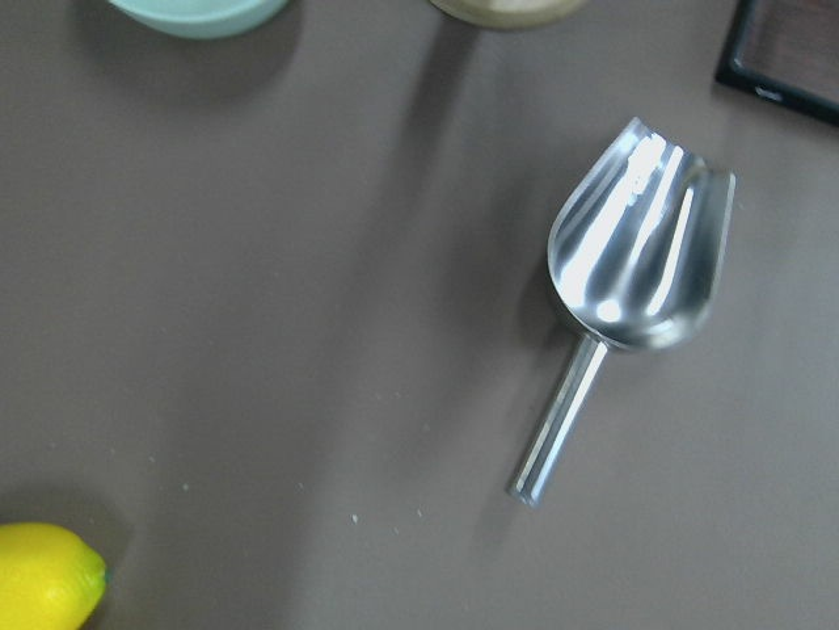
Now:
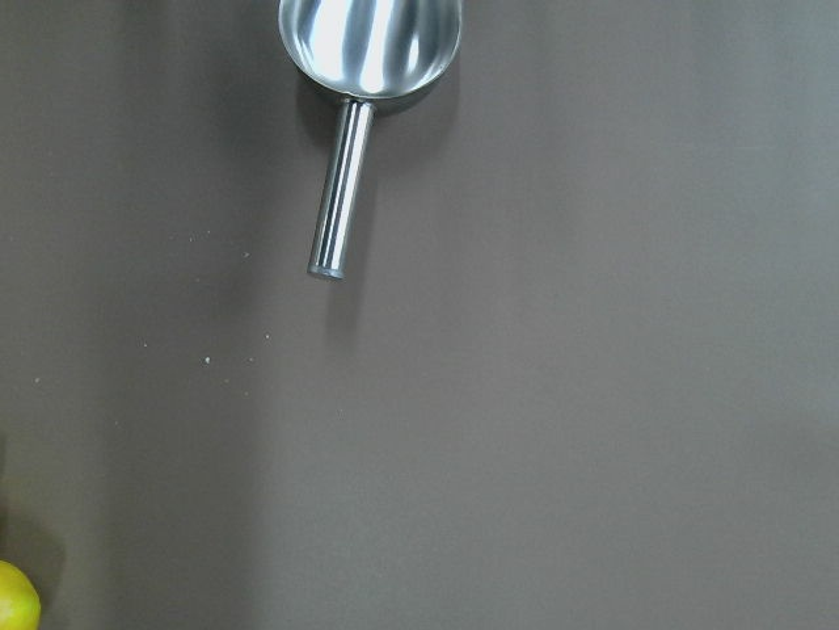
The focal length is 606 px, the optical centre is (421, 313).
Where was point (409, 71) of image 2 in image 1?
[645, 318]
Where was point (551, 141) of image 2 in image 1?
[742, 410]
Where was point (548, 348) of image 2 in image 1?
[683, 612]
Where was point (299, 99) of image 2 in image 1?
[523, 298]
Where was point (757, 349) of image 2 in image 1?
out of view
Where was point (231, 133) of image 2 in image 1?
[450, 308]
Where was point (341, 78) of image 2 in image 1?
[582, 304]
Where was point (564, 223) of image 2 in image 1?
[732, 494]
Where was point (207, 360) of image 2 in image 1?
[355, 518]
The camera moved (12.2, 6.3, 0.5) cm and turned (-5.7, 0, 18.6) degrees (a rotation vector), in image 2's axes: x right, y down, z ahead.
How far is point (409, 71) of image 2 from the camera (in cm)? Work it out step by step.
Same point in image 1: (645, 318)
Lens distortion: small
Corrected for the turn = (645, 318) rotated by (5.7, 0, -18.6) degrees = (627, 186)
Parallax in x = 627 − 409 = 218 px
Pixels from centre = 627 − 421 = 206 px
Depth = (focal length × move right − pixels from centre × move ahead) / parallax = (606 × 12.2 − 206 × 0.5) / 218 = (7393.2 − 103) / 218 = 7290.2 / 218 = 33.4 cm
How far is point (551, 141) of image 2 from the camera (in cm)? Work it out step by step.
Same point in image 1: (742, 410)
Lens distortion: small
Corrected for the turn = (742, 410) rotated by (5.7, 0, -18.6) degrees = (746, 243)
Parallax in x = 746 − 551 = 195 px
Pixels from centre = 746 − 421 = 325 px
Depth = (focal length × move right − pixels from centre × move ahead) / parallax = (606 × 12.2 − 325 × 0.5) / 195 = (7393.2 − 162.5) / 195 = 7230.7 / 195 = 37.1 cm
